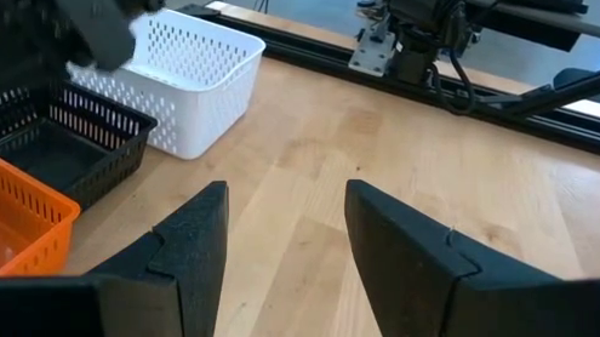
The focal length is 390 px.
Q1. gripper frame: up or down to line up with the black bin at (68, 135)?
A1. Move the gripper down.

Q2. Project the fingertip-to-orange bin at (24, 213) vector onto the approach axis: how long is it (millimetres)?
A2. Roughly 140 mm ahead of the tips.

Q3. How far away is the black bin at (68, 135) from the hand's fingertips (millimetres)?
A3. Roughly 341 mm.

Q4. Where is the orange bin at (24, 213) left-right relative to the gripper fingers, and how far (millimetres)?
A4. Just about 168 mm left.

